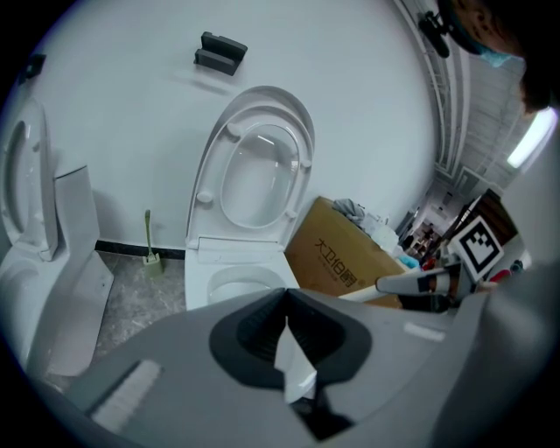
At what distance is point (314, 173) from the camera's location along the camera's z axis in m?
0.771

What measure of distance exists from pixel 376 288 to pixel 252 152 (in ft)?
1.516

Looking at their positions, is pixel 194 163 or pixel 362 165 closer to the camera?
pixel 194 163

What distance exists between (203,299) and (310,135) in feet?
2.016

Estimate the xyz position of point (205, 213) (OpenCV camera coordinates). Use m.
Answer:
(-0.232, -0.029, 0.355)

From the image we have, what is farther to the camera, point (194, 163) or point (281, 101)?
point (194, 163)

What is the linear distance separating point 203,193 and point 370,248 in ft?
2.309

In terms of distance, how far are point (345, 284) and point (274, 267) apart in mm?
427

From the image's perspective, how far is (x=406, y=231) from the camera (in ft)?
8.771

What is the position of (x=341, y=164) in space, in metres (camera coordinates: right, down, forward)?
(0.389, -0.399, 0.808)

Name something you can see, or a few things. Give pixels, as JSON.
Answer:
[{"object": "small green brush", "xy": [147, 219]}]

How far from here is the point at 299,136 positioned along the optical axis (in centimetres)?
37.3

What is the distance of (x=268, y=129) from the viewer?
368 millimetres

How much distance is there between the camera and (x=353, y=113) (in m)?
0.604

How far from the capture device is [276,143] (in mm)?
406

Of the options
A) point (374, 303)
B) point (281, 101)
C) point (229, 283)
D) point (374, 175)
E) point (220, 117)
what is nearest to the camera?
point (220, 117)

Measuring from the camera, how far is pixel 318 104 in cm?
52.1

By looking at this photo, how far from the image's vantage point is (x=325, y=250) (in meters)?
0.775
